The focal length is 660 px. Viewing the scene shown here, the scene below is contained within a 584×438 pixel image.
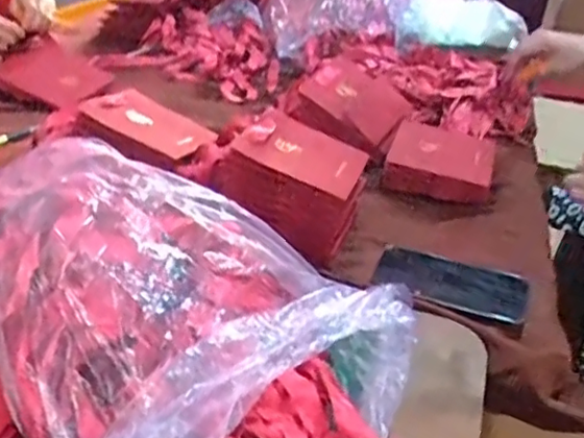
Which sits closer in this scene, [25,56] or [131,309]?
[131,309]

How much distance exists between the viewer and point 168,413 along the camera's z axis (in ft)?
1.37

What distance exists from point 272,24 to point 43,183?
2.757ft

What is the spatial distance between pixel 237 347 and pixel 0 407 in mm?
180

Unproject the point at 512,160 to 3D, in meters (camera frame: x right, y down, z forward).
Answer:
(0.356, -0.095, 1.075)

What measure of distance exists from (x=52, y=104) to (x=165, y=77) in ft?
0.74

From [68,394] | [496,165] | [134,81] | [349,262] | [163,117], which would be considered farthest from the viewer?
[134,81]

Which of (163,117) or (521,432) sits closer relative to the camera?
(521,432)

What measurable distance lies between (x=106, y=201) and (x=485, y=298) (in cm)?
39.3

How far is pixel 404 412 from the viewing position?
0.55 metres

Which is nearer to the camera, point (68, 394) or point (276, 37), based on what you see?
point (68, 394)

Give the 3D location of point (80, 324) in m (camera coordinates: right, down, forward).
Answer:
(-0.145, 0.073, 0.448)

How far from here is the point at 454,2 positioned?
140.6 cm

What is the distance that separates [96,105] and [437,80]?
2.014 ft

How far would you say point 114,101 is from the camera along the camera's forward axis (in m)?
0.82

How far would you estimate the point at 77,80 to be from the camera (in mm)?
1085

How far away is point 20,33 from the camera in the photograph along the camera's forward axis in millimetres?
1127

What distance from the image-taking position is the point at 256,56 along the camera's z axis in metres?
1.27

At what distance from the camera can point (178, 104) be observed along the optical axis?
1172 millimetres

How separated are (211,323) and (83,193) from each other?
147 millimetres

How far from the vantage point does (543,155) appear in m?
1.10

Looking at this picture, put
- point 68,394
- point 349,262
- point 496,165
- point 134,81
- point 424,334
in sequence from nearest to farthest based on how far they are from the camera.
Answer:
point 68,394, point 424,334, point 349,262, point 496,165, point 134,81

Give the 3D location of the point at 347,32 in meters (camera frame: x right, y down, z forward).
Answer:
(0.103, -0.343, 1.219)
